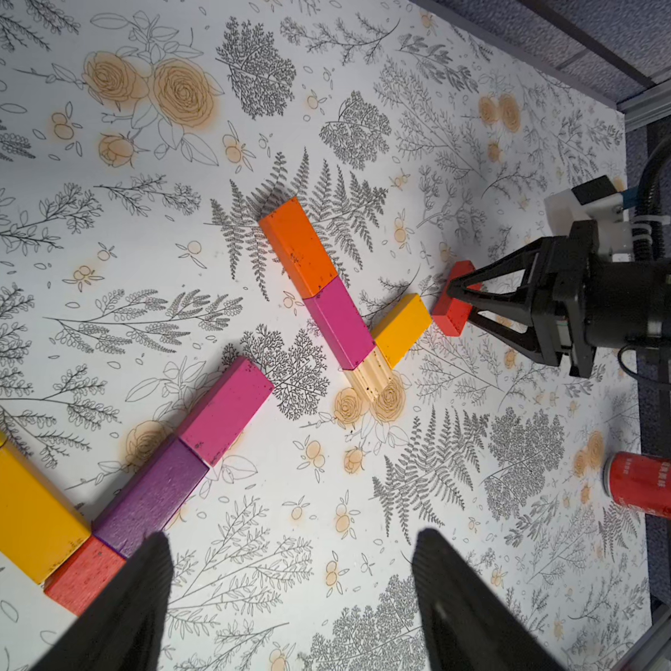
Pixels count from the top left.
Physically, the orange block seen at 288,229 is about 0.060 meters in length.
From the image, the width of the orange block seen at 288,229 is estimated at 0.032 meters.
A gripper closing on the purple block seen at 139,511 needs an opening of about 0.030 meters.
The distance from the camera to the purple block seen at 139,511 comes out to 0.205 meters.
